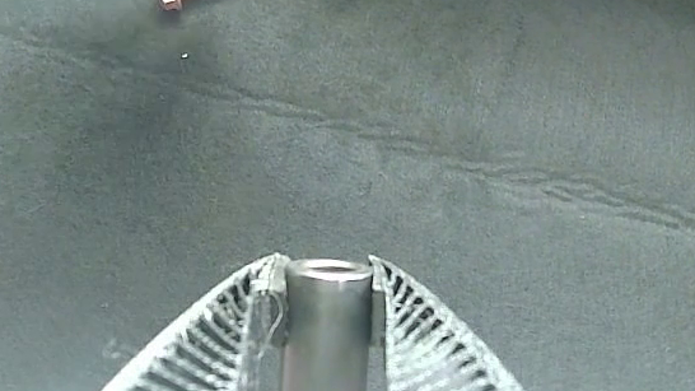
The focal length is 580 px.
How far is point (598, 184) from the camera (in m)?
0.365
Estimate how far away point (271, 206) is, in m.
0.330
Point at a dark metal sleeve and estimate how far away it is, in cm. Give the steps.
Position in the image: (323, 364)
Edge pixels: (283, 353), (367, 356)
Apparent size = sqrt((367 - 283)**2 + (356 - 353)**2) = 84 px
Real size ~ 2.0 cm
Distance from the camera = focal length * real size / apparent size = 580 * 2.0 / 84 = 13.8 cm
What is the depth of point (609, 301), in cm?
34.7
